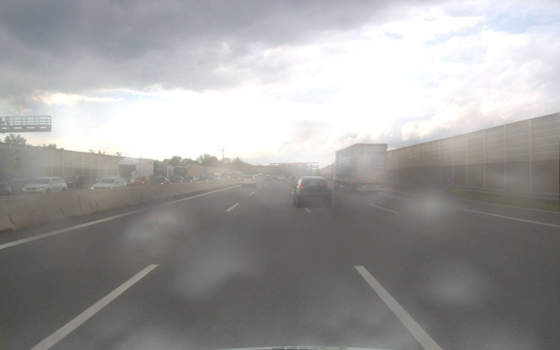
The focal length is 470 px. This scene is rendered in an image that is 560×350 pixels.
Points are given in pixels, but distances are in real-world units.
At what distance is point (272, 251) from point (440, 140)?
50.1 meters

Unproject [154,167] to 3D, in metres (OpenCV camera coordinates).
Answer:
(-21.81, -0.73, 78.96)

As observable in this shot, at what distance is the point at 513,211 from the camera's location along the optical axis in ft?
69.0

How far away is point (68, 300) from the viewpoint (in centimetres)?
575

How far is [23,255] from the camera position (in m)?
8.95

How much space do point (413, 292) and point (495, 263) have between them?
9.29 feet

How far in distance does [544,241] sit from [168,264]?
8.71m

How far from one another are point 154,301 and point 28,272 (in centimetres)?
293

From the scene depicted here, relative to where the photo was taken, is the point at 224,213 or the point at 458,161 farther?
the point at 458,161

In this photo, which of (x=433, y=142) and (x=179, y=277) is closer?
(x=179, y=277)

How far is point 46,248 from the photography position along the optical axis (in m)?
9.75

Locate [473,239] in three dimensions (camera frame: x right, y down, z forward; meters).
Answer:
(4.63, 1.56, 11.57)

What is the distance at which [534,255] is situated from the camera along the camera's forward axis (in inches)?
360

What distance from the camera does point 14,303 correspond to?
5604 millimetres

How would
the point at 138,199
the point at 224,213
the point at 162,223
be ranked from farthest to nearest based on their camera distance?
the point at 138,199, the point at 224,213, the point at 162,223

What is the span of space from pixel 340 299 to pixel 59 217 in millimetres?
12177

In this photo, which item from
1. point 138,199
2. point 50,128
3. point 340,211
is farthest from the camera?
point 50,128

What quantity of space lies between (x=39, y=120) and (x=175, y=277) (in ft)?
184

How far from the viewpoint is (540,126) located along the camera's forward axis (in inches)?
1362

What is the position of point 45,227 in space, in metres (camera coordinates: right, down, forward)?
(-6.83, 1.50, 13.43)

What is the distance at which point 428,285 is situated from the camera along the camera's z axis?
6.59 metres

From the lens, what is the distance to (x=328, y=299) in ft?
19.0

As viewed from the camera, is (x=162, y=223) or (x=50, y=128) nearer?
(x=162, y=223)
